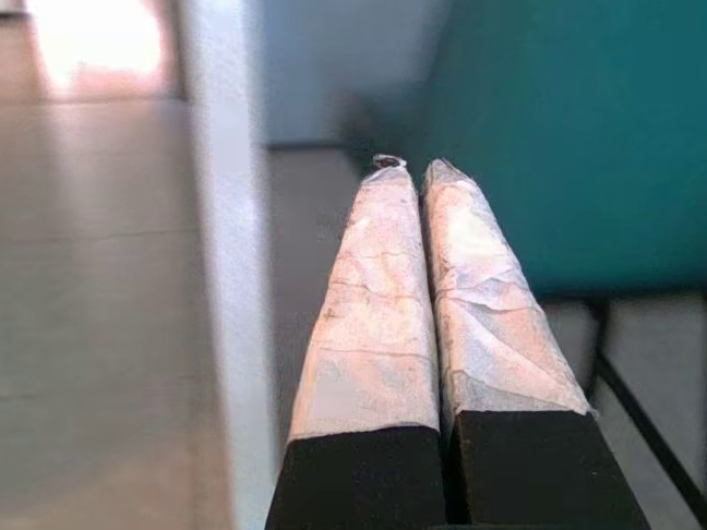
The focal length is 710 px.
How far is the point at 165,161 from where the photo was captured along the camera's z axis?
223.6 cm

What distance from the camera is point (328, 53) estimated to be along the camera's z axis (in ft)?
7.171

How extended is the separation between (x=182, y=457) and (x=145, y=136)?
1523 millimetres

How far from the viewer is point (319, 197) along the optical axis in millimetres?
2037

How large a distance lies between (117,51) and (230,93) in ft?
10.234

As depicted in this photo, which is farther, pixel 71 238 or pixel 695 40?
pixel 71 238

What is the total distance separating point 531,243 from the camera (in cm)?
52.2

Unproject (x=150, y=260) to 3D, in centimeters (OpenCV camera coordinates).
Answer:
(-49.3, -1.4, 172.0)

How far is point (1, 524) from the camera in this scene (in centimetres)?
105.0

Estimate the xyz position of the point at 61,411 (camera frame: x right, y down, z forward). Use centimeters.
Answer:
(-51.5, 25.8, 126.2)

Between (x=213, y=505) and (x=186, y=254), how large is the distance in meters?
0.785

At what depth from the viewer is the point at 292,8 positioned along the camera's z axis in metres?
2.087

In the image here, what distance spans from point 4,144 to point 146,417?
4.994 ft

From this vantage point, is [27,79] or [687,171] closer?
[687,171]

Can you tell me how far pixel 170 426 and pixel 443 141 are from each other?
89.9 centimetres

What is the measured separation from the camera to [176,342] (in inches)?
56.56

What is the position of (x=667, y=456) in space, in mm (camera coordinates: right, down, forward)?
(406, 247, 926)

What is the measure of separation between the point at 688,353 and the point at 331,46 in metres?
1.358

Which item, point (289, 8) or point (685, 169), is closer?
point (685, 169)

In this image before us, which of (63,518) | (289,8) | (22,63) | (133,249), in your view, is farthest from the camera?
(22,63)

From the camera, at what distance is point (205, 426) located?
123.6 cm

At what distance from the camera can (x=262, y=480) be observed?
0.657 meters

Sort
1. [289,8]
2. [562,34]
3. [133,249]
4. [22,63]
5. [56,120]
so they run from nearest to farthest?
1. [562,34]
2. [133,249]
3. [289,8]
4. [56,120]
5. [22,63]
